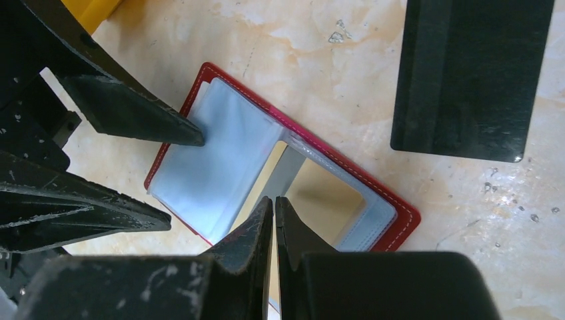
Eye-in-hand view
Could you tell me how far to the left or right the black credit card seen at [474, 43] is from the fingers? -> Should be 8.7cm right.
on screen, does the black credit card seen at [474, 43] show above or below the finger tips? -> The black credit card seen at [474, 43] appears above the finger tips in the shot.
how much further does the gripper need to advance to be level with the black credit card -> I'd say 3.8cm.
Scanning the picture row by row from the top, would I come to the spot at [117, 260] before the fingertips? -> No.
